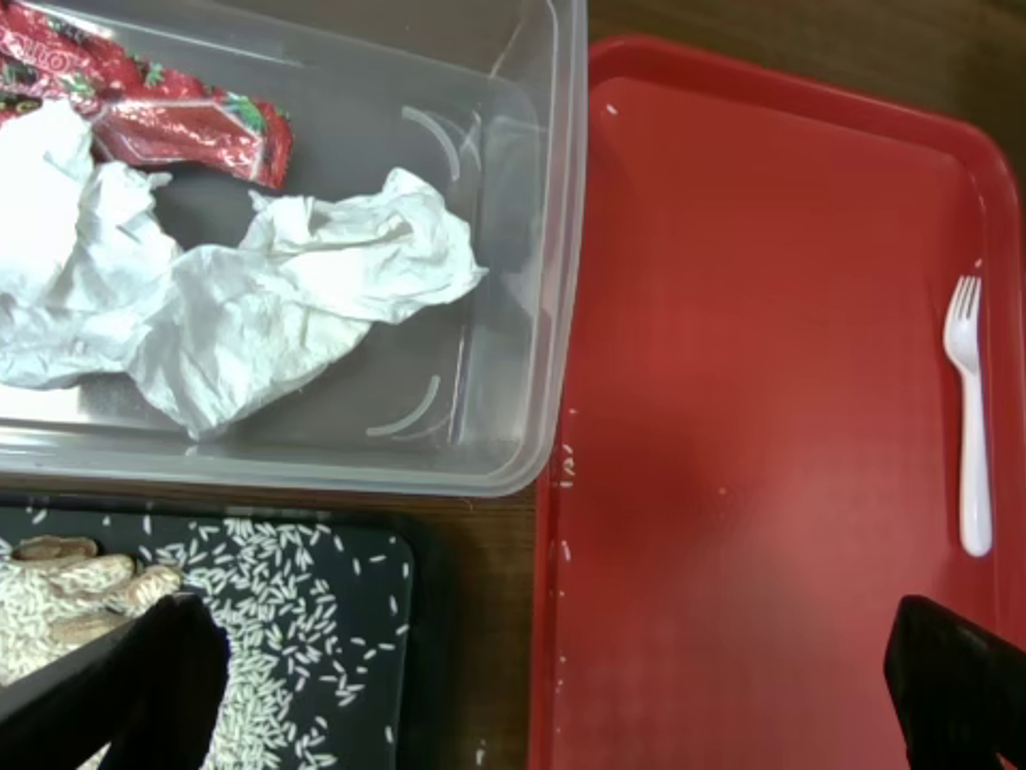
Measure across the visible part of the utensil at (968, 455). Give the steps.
Real size ≈ 15.8 cm
Edges: (960, 279), (973, 554)
Size in pixels = √((973 - 960)² + (554 - 279)²) = 275 px
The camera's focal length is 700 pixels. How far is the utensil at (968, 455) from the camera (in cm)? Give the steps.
Depth = focal length × real size / size in pixels = 700 × 15.8 / 275 = 40.2 cm
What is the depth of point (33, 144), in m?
0.236
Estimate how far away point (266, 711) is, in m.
0.268
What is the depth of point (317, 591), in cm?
27.8
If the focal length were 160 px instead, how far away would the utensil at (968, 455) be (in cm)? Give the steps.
Depth = focal length × real size / size in pixels = 160 × 15.8 / 275 = 9.2 cm
